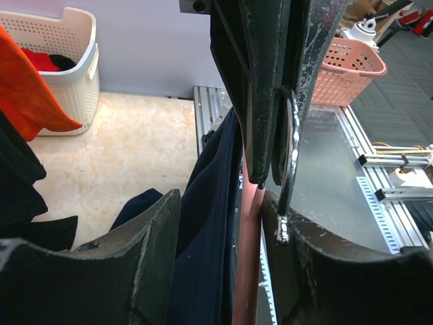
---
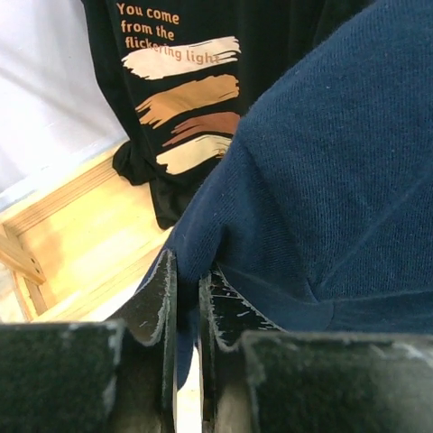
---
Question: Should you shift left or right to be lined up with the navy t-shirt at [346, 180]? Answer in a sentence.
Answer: It's right for the navy t-shirt at [346, 180].

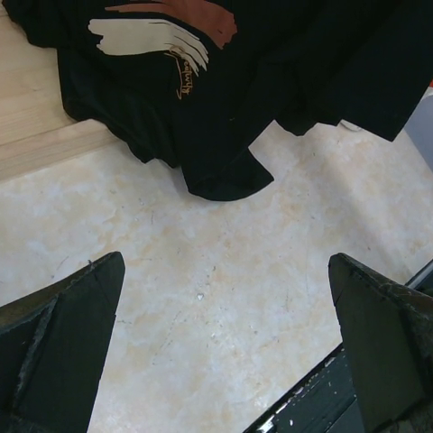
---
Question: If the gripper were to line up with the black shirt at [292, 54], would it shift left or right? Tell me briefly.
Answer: Right, judging by the image.

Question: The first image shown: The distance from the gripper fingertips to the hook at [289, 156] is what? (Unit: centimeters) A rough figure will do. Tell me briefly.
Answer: 7 cm.

